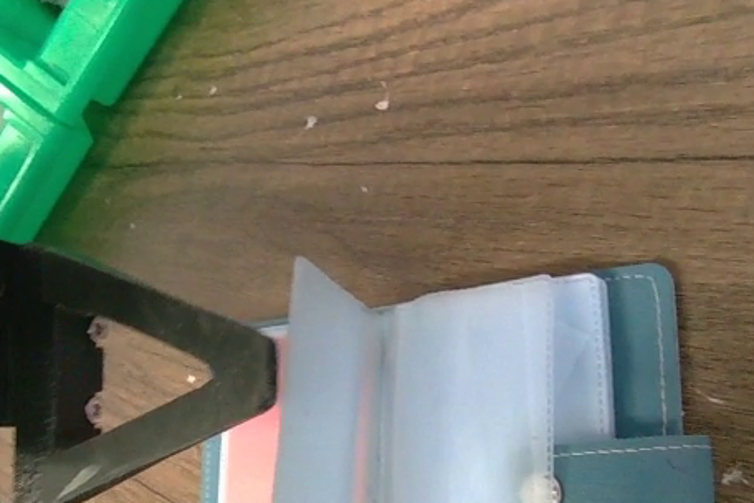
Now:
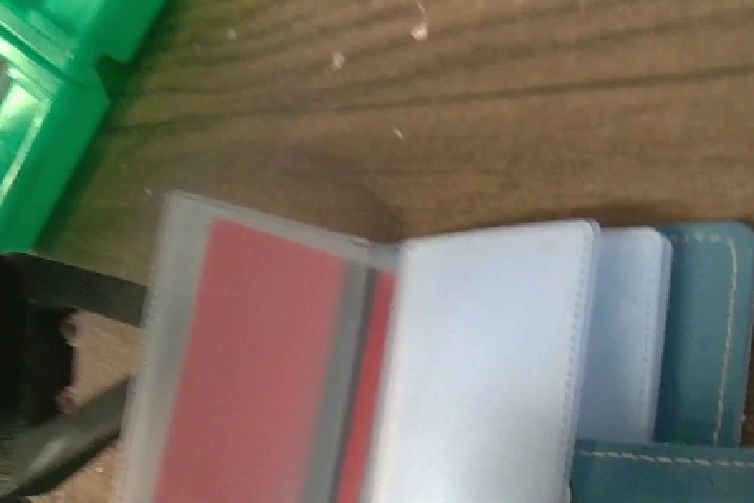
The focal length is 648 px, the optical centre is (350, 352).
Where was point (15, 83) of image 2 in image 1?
[8, 124]
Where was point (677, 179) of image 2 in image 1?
[585, 241]
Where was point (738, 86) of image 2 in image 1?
[629, 172]
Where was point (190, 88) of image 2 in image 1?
[173, 134]
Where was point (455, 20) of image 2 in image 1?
[412, 98]
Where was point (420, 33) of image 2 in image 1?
[383, 106]
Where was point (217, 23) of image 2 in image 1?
[199, 78]
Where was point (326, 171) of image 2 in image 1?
[301, 217]
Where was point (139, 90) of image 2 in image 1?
[122, 131]
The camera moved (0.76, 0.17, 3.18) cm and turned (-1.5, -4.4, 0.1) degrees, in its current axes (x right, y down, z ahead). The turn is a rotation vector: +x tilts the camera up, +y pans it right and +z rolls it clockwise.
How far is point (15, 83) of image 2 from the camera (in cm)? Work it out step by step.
In image 1: (8, 124)
Lens distortion: small
Without the rotation = (8, 124) rotated by (1.5, 4.4, -0.1) degrees = (66, 114)
Shift in x = 66 - 15 = 51 px
Pixels from centre = 66 - 350 = -284 px
Depth = (focal length * move right - pixels from centre * move ahead) / shift = (648 * 0.76 - (-284) * 3.18) / 51 = (492.48 - (-903.12)) / 51 = 1395.6 / 51 = 27.4 cm
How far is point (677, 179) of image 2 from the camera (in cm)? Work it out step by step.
In image 1: (585, 241)
Lens distortion: small
Without the rotation = (585, 241) rotated by (1.5, 4.4, -0.1) degrees = (644, 219)
Shift in y = 219 - 179 = 40 px
Pixels from centre = 219 - 352 = -133 px
Depth = (focal length * move down - pixels from centre * move ahead) / shift = (648 * 0.17 - (-133) * 3.18) / 40 = (110.16 - (-422.94)) / 40 = 533.1 / 40 = 13.3 cm
